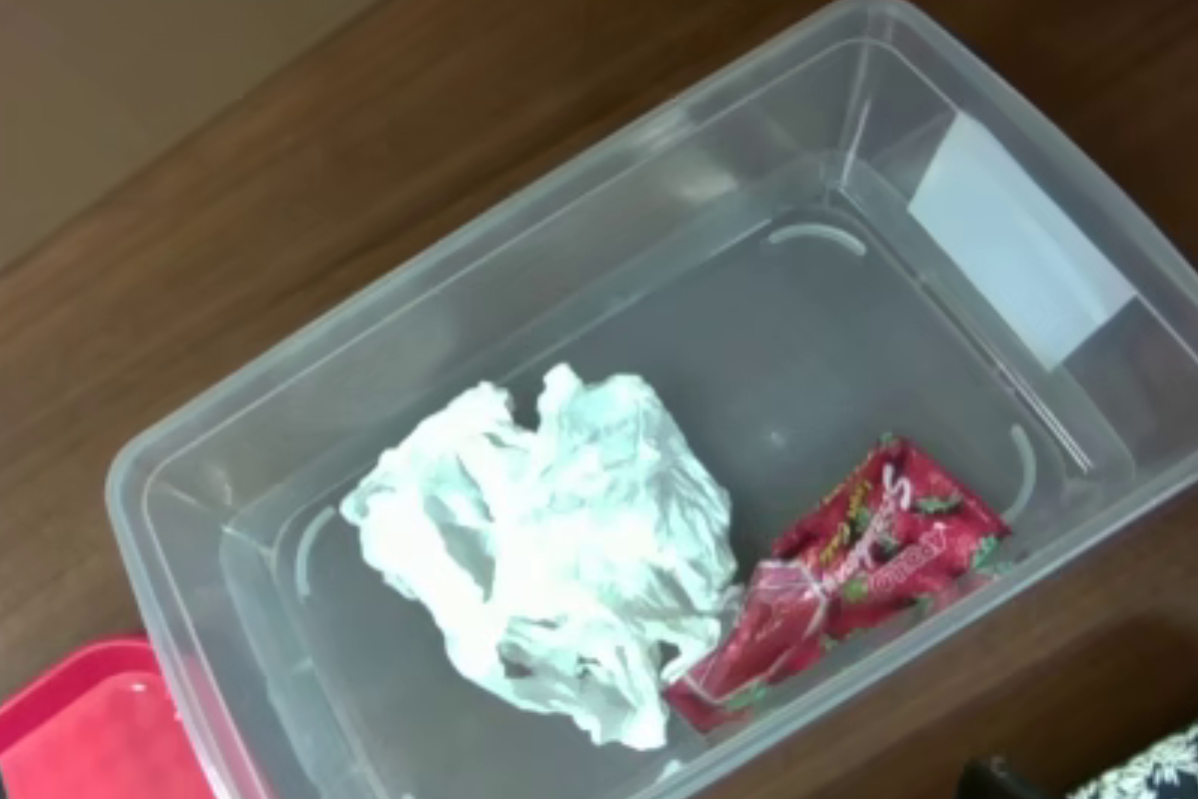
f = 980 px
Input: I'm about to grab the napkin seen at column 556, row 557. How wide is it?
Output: 12.1 centimeters.
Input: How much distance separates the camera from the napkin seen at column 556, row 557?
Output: 35.7 centimeters.
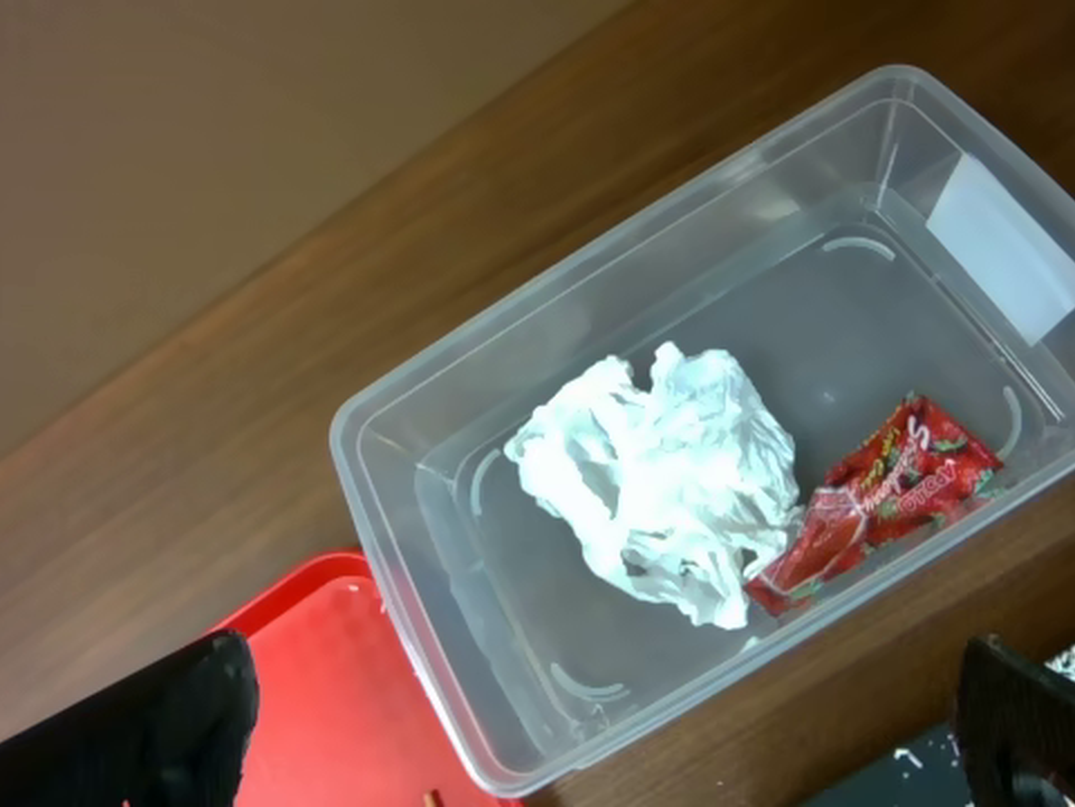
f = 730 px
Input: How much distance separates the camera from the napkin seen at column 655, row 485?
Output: 35.8 centimeters.
